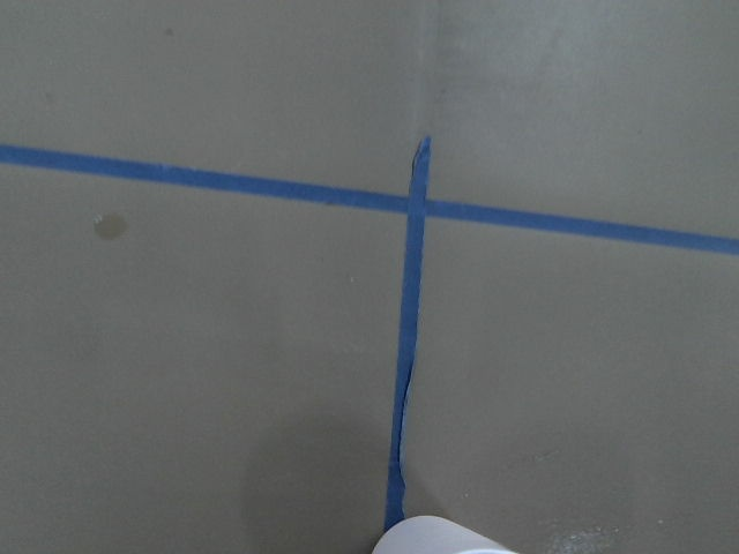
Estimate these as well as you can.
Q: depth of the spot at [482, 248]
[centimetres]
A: Maybe 29.7cm.
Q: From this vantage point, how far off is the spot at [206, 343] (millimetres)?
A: Maybe 267mm.
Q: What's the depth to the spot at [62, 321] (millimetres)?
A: The depth is 259mm.
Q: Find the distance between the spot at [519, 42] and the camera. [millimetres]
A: It's 320mm away.
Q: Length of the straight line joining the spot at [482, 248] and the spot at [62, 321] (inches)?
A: My estimate is 8.5in.
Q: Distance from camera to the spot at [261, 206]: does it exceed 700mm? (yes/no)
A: No
